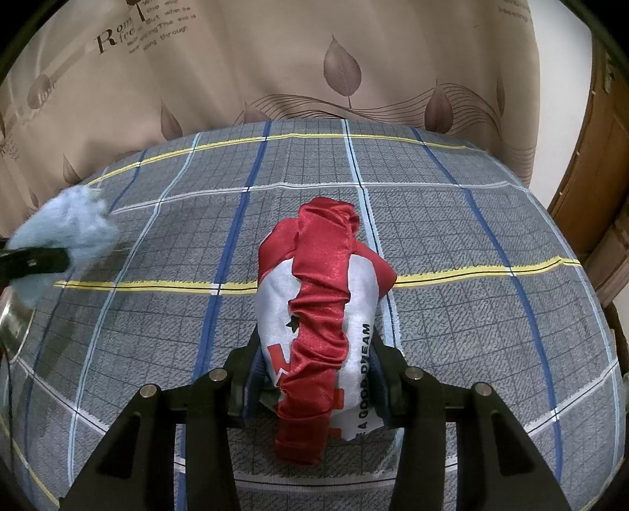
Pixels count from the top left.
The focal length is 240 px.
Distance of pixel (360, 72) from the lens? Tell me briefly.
The estimated depth of pixel (360, 72) from the camera is 24.6 cm.
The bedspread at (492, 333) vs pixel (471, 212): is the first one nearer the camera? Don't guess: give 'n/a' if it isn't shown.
yes
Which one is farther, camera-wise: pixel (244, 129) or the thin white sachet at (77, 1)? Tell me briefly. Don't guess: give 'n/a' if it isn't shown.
n/a
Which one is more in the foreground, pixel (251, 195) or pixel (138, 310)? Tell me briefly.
Measured from the camera, the closer of pixel (251, 195) and pixel (138, 310) is pixel (138, 310).
